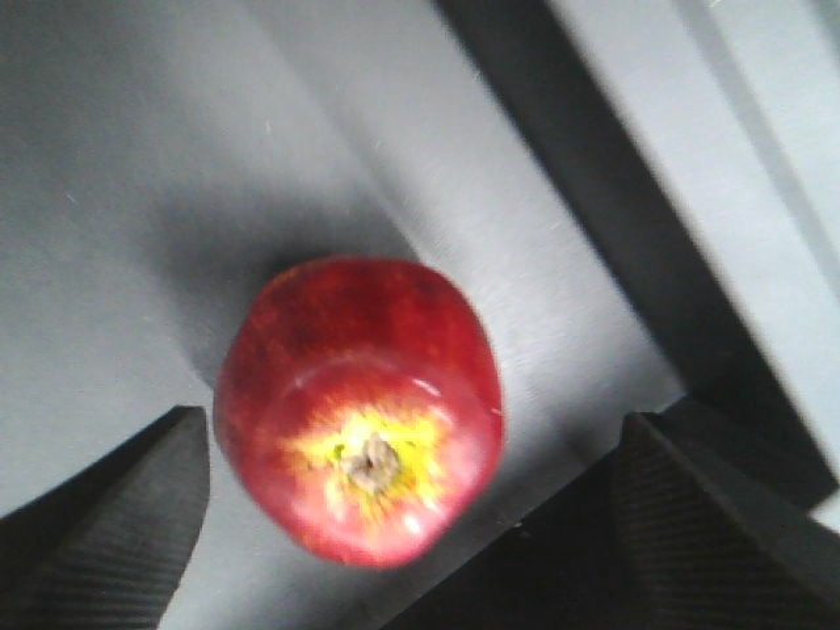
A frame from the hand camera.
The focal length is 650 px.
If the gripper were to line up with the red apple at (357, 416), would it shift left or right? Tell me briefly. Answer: I'd say left.
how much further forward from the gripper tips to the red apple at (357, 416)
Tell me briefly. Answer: I'd say 1.8 cm.
